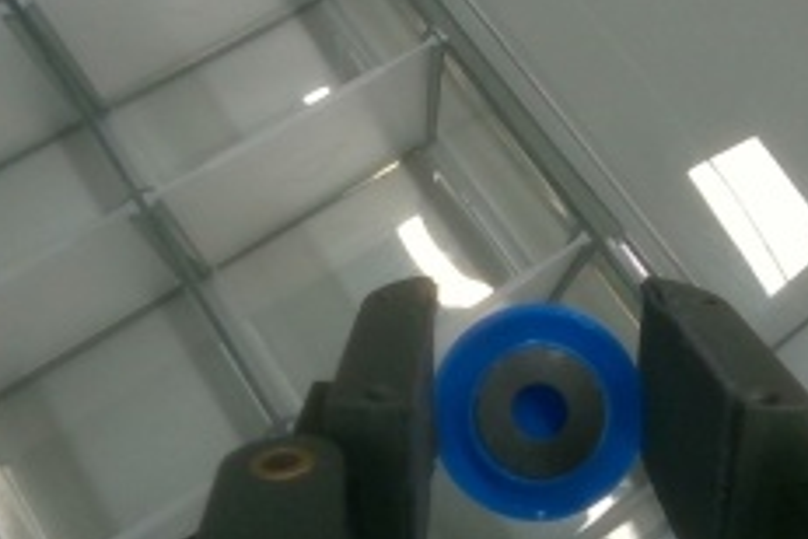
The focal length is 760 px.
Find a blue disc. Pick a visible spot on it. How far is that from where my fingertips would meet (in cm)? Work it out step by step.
Where the fingertips would meet: pixel (527, 331), depth ≈ 11.2 cm
Blue disc: pixel (547, 330), depth ≈ 8.9 cm
Forward = object depth - fingertip depth = 8.9 - 11.2 = -2.3 cm
Right of the fingertips ≈ 0.1 cm
Down from the fingertips ≈ -0.1 cm
Distance = √(forward² + right² + down²) = √((-2.3)² + 0.1² + (-0.1)²) = 2.3 cm
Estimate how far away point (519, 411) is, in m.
0.09
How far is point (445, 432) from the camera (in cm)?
9.0
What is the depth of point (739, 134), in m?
0.19
